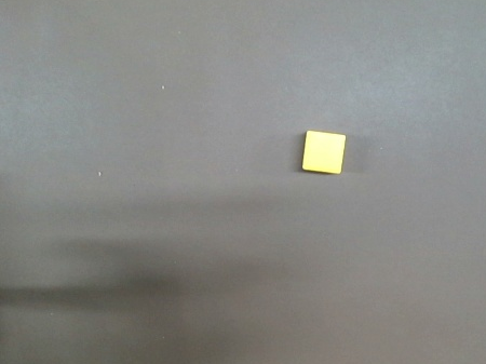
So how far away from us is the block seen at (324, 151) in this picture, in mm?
543 millimetres
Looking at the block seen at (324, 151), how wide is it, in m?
0.052 metres
